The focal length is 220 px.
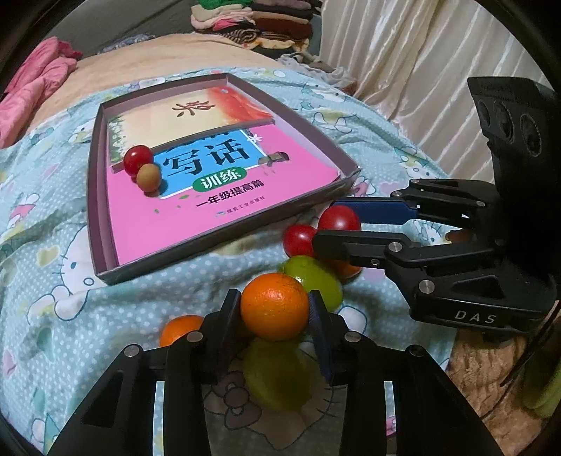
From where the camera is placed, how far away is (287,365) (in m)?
0.107

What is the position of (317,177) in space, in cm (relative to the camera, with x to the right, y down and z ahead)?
(4.1, -6.3, 20.8)

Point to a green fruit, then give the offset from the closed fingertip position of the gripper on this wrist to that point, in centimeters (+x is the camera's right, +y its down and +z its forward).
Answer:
(277, 375), offset (0.1, 3.9, -2.9)

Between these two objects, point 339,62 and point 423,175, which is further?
point 339,62

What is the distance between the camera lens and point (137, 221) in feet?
0.481

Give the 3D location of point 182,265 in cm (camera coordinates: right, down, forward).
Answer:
(-5.7, 1.5, 12.2)

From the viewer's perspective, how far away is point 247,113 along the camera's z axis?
24.6 centimetres

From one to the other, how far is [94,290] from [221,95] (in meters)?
0.308

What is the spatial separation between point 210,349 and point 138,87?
456 mm

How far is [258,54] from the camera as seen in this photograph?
594 millimetres

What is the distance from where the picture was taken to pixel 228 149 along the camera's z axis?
0.211 m

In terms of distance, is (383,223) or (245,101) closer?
(383,223)

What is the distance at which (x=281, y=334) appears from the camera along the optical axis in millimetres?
105

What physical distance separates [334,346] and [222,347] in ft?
0.143

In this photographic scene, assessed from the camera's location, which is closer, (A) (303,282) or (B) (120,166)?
(A) (303,282)

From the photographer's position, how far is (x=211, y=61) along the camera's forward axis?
1.453ft

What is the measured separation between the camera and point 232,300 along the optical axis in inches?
4.26

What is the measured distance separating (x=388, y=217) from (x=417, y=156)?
11.73 inches
